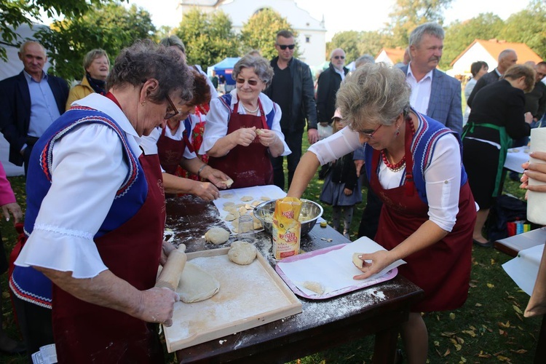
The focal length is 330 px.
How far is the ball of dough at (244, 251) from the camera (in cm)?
170.8
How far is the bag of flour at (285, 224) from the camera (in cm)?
173.2
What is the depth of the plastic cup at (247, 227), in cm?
214.5
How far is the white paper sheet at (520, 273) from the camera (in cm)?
204.3
